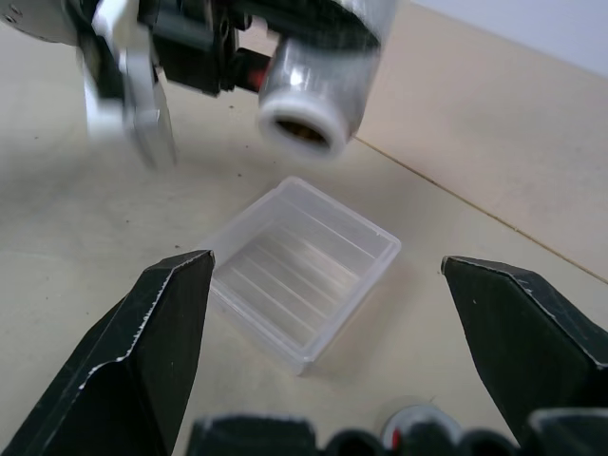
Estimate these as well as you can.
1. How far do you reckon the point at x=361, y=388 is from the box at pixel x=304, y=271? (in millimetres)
About 87 millimetres.
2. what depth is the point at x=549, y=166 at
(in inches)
About 15.1 inches.
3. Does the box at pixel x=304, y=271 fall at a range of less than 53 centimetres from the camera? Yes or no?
Yes.
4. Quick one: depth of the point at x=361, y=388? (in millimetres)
About 218 millimetres.
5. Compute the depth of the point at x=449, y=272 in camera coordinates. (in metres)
About 0.103 metres.
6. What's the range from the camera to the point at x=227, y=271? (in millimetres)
About 262 millimetres.
